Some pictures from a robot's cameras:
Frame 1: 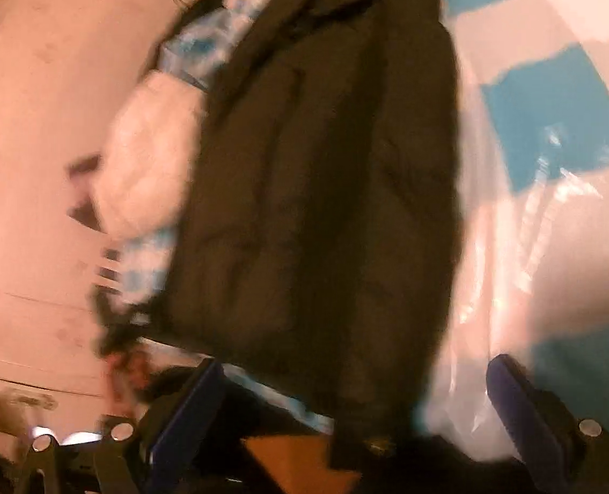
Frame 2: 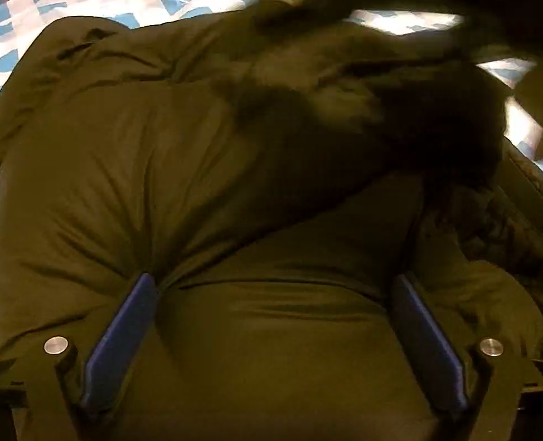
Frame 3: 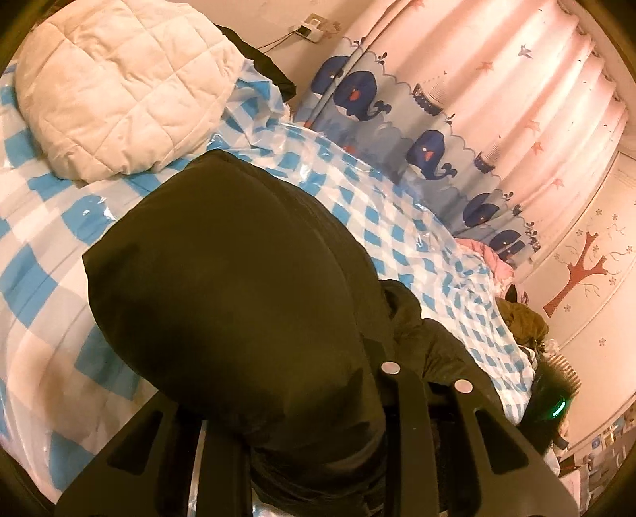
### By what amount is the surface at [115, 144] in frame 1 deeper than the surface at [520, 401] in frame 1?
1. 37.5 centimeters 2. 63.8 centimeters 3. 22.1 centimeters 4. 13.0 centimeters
2

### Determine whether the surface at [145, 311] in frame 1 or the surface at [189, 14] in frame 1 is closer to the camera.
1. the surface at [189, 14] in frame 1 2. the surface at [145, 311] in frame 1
2

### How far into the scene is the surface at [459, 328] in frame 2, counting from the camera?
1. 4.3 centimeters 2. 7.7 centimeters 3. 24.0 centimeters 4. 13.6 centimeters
2

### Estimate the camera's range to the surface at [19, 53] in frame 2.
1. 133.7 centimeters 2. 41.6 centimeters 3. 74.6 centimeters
2

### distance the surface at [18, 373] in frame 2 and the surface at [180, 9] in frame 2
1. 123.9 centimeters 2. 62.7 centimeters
2

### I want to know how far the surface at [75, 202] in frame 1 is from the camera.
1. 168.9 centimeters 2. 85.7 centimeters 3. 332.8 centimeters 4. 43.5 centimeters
2

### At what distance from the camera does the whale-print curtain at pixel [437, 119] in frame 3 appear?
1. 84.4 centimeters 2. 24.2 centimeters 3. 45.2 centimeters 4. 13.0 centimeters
1

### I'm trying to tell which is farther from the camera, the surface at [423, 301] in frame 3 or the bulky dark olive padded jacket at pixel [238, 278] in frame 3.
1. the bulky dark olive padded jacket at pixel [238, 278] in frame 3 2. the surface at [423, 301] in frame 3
2

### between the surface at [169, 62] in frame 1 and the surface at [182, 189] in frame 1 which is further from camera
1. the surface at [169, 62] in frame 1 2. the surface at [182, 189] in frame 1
1

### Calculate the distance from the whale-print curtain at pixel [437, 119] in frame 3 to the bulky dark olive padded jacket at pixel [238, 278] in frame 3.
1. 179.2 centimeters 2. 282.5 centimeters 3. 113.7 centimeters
3

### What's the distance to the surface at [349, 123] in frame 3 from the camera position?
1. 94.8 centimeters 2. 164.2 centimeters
1

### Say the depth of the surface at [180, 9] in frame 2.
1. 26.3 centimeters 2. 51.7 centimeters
2

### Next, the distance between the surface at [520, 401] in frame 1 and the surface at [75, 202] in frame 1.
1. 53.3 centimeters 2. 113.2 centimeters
2

